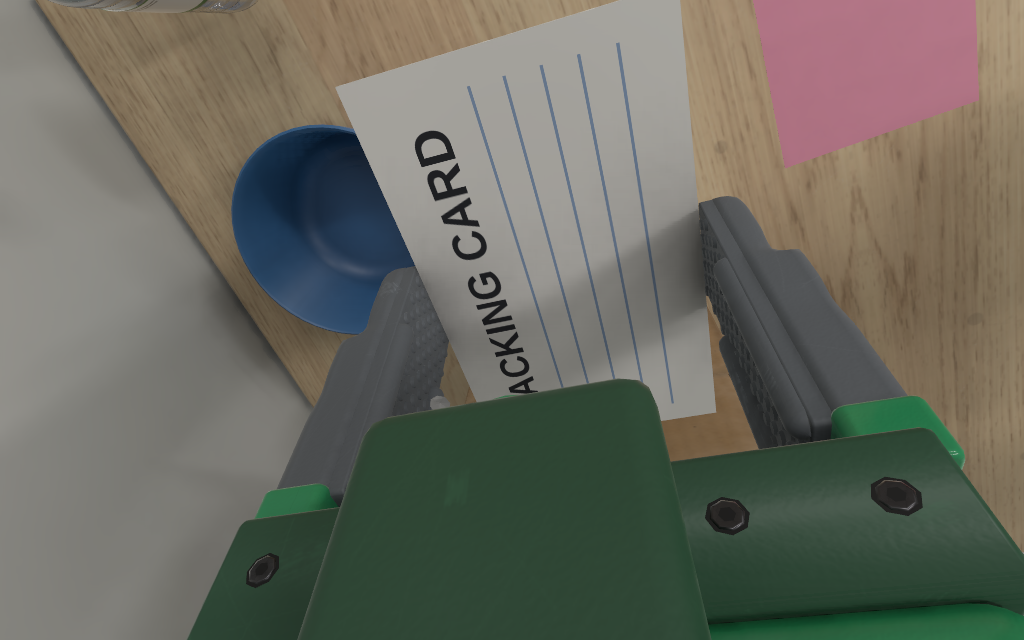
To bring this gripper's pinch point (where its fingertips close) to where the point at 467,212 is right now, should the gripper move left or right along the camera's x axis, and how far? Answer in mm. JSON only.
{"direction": "left", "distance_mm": 25}

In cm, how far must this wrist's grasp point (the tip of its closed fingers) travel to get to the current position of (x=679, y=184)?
4.0

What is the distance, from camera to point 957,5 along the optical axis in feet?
1.10

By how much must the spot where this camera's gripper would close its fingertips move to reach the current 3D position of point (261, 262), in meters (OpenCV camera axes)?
(-0.189, -0.028, 0.232)

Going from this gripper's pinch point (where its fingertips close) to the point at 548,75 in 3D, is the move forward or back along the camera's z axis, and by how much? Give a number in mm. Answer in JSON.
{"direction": "back", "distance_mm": 35}

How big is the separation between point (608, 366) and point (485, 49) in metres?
0.10

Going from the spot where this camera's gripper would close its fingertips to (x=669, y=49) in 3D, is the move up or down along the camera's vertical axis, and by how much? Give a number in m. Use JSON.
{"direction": "up", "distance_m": 0.045}

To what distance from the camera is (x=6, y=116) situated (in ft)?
1.12

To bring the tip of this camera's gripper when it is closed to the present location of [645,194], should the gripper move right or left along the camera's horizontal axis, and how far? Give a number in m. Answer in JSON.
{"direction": "right", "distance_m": 0.019}

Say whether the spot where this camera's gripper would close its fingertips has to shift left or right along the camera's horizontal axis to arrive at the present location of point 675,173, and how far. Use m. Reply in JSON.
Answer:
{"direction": "right", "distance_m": 0.026}

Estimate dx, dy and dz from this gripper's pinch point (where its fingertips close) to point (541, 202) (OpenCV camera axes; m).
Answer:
(-0.007, -0.018, -0.016)

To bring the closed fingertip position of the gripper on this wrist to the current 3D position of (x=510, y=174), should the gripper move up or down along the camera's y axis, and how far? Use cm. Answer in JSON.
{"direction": "up", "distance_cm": 2.4}

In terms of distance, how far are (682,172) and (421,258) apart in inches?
2.79

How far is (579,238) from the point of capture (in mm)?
147

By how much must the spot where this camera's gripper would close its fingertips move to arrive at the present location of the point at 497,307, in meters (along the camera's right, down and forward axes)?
(-0.018, 0.009, 0.004)

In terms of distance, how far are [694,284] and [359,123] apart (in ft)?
0.32

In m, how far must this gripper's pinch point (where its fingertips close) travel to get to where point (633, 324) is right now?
0.03

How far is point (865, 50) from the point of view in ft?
1.15

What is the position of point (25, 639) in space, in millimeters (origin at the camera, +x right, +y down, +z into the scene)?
(-237, 156, 272)

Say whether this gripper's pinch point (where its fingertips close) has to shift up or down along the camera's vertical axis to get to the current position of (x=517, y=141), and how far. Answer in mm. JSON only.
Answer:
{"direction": "up", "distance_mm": 30}
